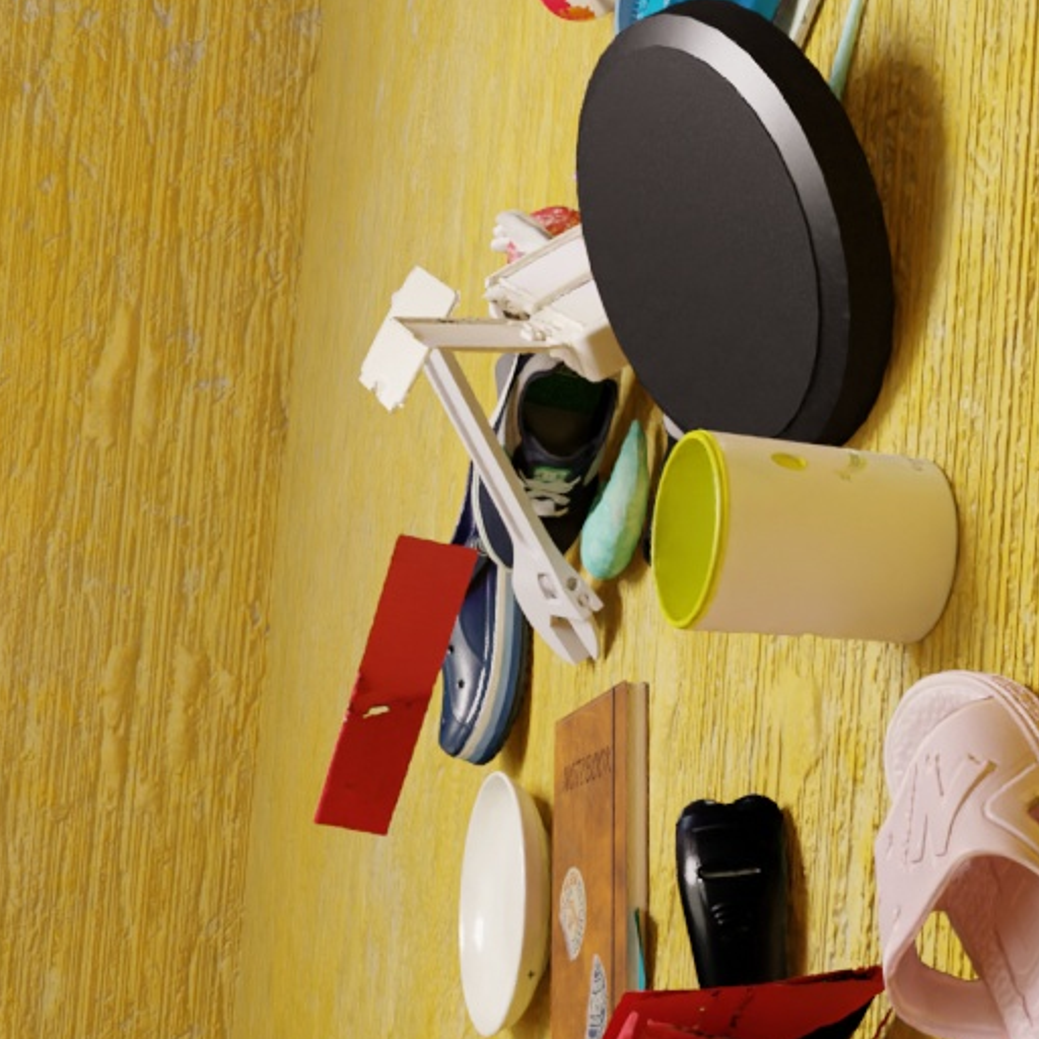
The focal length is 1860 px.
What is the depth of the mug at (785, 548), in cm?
77.8
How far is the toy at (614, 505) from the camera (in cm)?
116.4
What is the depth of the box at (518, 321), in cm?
106.5
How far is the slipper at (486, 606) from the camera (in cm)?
142.2
